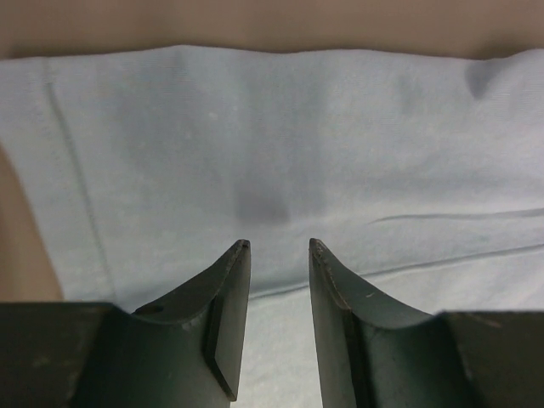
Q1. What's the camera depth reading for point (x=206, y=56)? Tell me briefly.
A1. The depth is 13.4 cm.

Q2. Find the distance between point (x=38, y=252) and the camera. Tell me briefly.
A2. Depth: 15.2 cm.

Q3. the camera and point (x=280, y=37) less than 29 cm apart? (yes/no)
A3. yes

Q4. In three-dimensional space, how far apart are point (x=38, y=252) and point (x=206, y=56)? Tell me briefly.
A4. approx 11.7 cm

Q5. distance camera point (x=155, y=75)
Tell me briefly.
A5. Roughly 13.3 cm from the viewpoint.

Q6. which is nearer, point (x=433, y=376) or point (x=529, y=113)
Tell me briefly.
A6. Point (x=433, y=376) is closer.

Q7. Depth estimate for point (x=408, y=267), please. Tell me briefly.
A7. Around 19.5 cm.

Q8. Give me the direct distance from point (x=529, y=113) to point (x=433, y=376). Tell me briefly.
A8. Around 19.0 cm.

